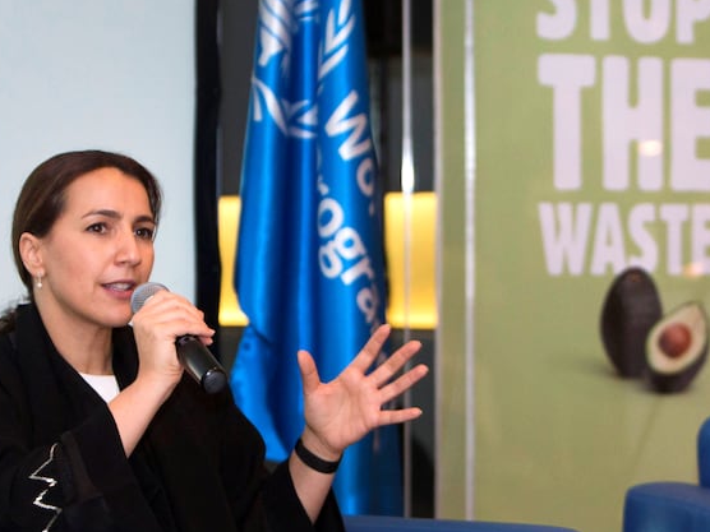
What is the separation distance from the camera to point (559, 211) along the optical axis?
332 inches

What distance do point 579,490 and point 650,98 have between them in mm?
1066

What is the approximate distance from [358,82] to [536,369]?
41.5 inches

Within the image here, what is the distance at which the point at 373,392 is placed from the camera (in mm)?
5101

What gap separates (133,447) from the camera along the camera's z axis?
14.9 feet

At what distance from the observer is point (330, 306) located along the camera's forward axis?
7.80 metres

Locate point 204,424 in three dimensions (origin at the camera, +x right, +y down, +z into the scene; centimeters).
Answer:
(-24, 26, 514)

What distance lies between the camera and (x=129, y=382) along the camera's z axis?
5.02 meters

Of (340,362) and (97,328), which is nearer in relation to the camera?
(97,328)

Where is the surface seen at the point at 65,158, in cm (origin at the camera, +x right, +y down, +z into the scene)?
(-45, -17, 492)

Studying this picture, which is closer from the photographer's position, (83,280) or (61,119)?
(83,280)

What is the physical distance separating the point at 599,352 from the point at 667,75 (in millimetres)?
764

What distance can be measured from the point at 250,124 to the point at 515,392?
3.69 ft

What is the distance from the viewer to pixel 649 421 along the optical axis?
857 centimetres

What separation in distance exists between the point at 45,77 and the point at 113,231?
2.63m

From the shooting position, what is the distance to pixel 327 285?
7804mm

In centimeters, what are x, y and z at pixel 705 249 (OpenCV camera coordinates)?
(95, -4, 861)

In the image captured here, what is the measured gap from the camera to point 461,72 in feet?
27.4

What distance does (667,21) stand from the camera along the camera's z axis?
8536 millimetres

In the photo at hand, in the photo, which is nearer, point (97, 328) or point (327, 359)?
point (97, 328)

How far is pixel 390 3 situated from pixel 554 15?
1.46 feet
